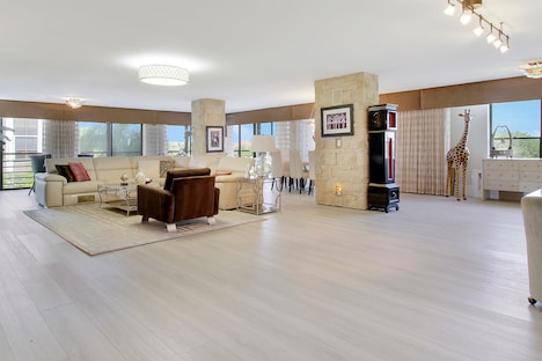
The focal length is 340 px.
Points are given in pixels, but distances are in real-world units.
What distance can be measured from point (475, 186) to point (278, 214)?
492cm

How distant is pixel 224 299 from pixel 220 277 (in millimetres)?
434

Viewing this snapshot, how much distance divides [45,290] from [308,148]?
8.32 meters

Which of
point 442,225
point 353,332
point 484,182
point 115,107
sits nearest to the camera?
point 353,332

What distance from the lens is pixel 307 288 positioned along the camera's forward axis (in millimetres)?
2755

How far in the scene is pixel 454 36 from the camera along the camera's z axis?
4.11 meters

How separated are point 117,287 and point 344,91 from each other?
196 inches

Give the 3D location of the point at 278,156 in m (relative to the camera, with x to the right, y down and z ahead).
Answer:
(0.17, -0.61, 8.65)

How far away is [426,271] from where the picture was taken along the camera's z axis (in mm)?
3186

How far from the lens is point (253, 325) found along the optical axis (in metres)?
2.17

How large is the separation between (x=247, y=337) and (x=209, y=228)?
2719 millimetres

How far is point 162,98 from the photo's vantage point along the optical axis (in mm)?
8614

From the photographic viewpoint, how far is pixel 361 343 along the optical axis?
202 centimetres

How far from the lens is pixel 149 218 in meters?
5.09

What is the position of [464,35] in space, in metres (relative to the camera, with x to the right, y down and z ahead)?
(2.27, -1.72, 4.08)

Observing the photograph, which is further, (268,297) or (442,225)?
(442,225)

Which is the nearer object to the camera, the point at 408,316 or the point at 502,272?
the point at 408,316

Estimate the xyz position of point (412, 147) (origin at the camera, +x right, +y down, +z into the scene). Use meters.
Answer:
(3.32, -0.80, 8.30)

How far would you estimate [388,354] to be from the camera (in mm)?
1917

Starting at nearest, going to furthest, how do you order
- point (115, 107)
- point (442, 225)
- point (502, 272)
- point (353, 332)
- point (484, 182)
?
1. point (353, 332)
2. point (502, 272)
3. point (442, 225)
4. point (484, 182)
5. point (115, 107)

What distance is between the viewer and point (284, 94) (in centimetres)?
822

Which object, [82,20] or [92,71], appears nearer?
[82,20]

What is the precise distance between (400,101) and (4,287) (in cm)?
807
